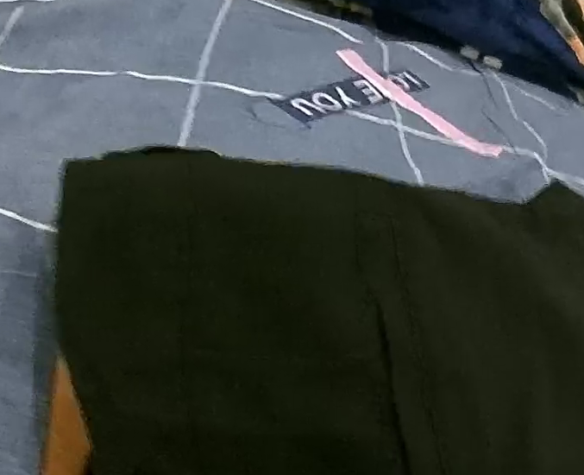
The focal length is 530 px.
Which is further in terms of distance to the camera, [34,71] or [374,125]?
[374,125]

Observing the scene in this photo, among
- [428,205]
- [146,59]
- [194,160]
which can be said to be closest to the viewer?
[194,160]

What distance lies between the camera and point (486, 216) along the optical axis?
0.245m

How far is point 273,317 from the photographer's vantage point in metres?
0.155

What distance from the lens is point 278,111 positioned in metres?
0.295

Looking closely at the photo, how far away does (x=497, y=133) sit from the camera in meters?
0.370

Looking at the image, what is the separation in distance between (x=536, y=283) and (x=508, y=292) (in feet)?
0.069

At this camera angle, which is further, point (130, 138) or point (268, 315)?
point (130, 138)

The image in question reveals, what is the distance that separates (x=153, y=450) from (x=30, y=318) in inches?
2.99

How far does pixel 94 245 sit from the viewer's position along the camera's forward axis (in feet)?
0.493

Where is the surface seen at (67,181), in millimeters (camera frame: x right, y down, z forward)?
(-77, -22, 173)

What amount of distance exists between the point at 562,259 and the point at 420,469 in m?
0.167

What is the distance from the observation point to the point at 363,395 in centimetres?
15.2

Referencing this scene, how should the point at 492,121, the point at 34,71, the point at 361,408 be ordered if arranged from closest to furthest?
the point at 361,408, the point at 34,71, the point at 492,121

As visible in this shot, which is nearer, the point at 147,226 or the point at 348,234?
the point at 147,226

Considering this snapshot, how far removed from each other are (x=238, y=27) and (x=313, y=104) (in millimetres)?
93

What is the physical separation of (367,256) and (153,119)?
13.9 cm

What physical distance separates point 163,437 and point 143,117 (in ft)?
0.596

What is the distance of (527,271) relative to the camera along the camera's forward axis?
0.224 meters

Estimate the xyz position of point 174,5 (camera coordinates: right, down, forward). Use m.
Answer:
(-0.080, -0.166, 0.342)

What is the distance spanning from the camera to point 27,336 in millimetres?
158

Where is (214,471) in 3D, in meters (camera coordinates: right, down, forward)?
(-0.020, 0.057, 0.120)

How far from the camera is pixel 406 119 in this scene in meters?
0.335
